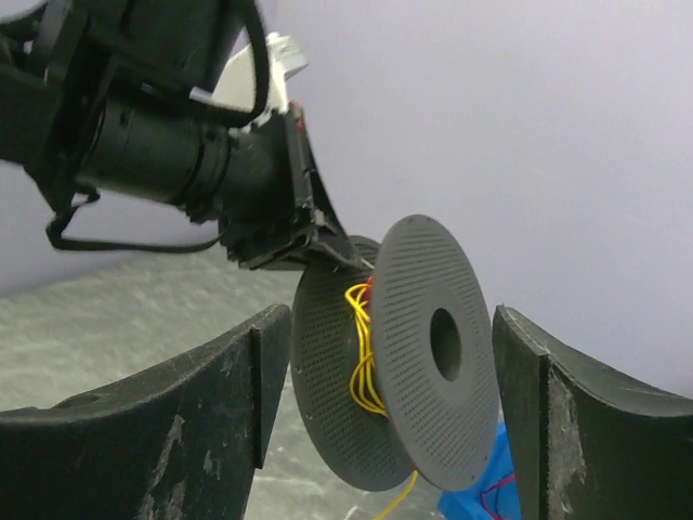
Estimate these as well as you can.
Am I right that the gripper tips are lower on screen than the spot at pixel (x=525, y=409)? No.
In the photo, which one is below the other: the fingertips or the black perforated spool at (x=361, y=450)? In the photo, the black perforated spool at (x=361, y=450) is below the fingertips.
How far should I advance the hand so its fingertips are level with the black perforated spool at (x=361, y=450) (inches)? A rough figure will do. Estimated 1 in.
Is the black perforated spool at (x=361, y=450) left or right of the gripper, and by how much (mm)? 27 mm left, roughly.
